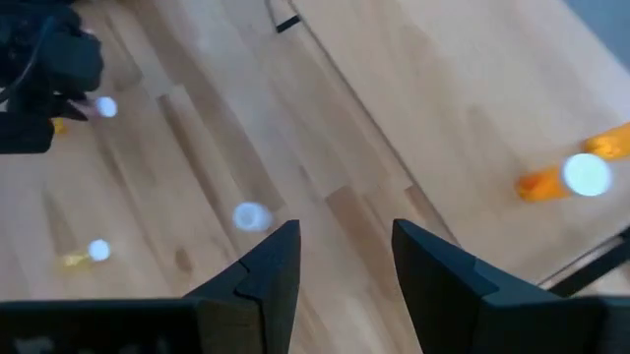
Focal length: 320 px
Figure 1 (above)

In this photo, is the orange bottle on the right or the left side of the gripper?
right
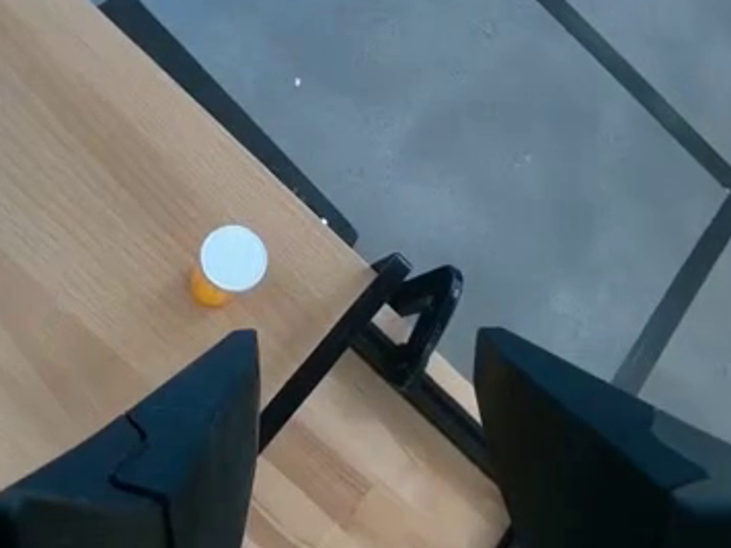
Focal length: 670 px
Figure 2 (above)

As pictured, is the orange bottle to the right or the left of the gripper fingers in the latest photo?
left
